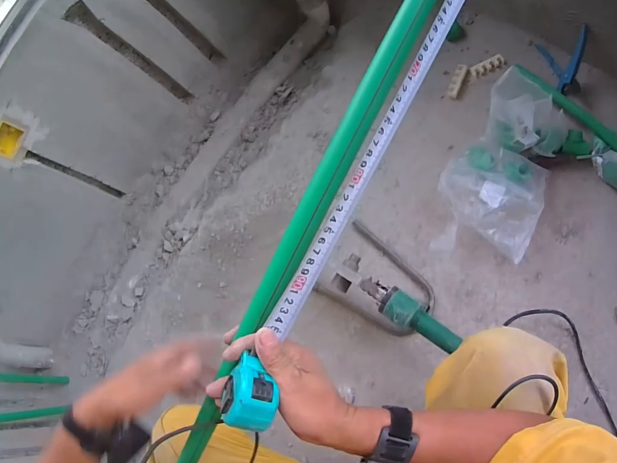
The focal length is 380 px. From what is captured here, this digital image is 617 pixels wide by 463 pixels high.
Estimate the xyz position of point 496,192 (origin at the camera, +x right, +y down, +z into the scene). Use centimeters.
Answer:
(34.6, -7.4, 63.2)

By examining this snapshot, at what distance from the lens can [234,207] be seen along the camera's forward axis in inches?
36.45

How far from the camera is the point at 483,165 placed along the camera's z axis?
654 millimetres

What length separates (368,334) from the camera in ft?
2.402

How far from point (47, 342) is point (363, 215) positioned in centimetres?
114.7

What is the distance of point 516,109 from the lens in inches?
22.65

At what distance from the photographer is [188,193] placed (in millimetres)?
1053

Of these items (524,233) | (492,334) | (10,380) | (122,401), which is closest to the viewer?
(122,401)

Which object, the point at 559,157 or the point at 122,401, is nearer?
the point at 122,401

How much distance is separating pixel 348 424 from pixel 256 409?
0.265ft

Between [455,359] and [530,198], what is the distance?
37.2 centimetres

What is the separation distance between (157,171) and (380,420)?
102.5cm

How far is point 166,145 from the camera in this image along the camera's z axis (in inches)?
42.78

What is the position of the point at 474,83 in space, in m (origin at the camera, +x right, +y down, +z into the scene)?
(0.383, -0.343, 0.764)

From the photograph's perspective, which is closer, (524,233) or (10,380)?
(524,233)

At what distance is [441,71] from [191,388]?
835mm

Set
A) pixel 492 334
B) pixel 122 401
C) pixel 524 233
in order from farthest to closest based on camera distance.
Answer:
pixel 524 233 → pixel 492 334 → pixel 122 401

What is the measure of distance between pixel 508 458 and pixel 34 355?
51.66 inches

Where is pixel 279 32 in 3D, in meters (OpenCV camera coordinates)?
(-0.090, -0.657, 1.120)

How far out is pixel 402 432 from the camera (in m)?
0.291

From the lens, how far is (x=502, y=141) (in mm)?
637

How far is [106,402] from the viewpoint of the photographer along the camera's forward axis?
1.022 ft

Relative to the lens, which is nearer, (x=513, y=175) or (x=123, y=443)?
(x=123, y=443)
